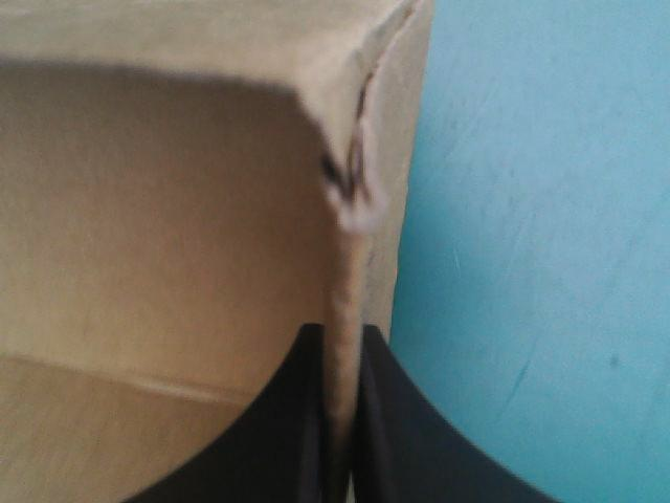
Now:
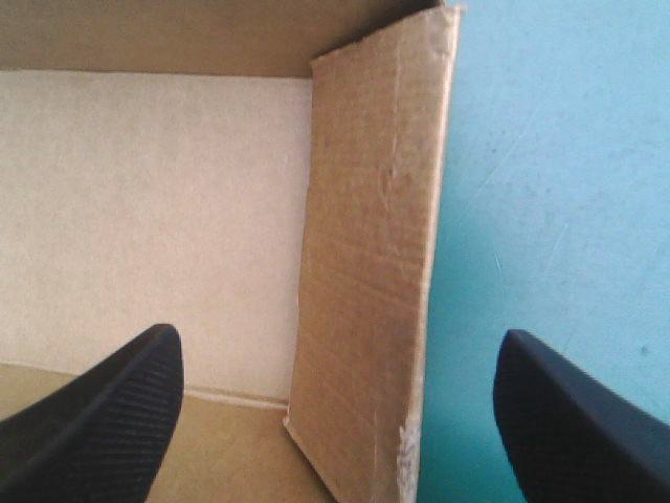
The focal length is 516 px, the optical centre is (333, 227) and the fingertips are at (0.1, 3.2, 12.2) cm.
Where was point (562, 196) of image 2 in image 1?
[527, 178]
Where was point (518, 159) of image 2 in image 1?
[480, 135]
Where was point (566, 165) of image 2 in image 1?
[532, 141]
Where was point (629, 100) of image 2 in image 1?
[600, 64]
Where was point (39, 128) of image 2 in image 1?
out of view
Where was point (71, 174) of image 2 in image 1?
out of view
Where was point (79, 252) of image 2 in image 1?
out of view
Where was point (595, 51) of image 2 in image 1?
[562, 8]
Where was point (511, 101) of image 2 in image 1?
[472, 65]
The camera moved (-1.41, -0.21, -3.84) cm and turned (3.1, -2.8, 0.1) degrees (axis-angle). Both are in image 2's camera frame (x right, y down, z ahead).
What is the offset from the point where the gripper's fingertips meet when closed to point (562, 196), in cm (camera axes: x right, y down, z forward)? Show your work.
Same point in image 1: (527, 178)
Lens distortion: small
Corrected for the turn = (527, 178) rotated by (-3.1, 2.8, -0.1) degrees = (555, 205)
Disparity in y = 205 - 196 = 9 px, too small to triangulate
Estimated depth ≈ 24.6 cm
Right of the camera = (x - centre x) · depth / focal length = (562 - 333) · 24.6 / 516 = 10.9 cm
Down from the camera = (y - centre y) · depth / focal length = (196 - 227) · 24.6 / 516 = -1.5 cm
Offset = (right, down, depth) - fingertips = (10.9, -1.5, 24.6) - (0.1, 3.2, 12.2) = (10.8, -4.7, 12.4) cm
If I closed now, would that point be between the fingertips? no
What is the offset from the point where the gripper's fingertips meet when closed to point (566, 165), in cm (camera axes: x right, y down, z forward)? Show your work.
Same point in image 1: (532, 141)
Lens distortion: small
Corrected for the turn = (532, 141) rotated by (-3.1, 2.8, -0.1) degrees = (560, 168)
Disparity in x = 560 - 566 = -6 px, too small to triangulate
Estimated depth ≈ 24.5 cm
Right of the camera = (x - centre x) · depth / focal length = (566 - 333) · 24.5 / 516 = 11.1 cm
Down from the camera = (y - centre y) · depth / focal length = (165 - 227) · 24.5 / 516 = -2.9 cm
Offset = (right, down, depth) - fingertips = (11.1, -2.9, 24.5) - (0.1, 3.2, 12.2) = (11.0, -6.1, 12.3) cm
If I closed now, would that point be between the fingertips? no
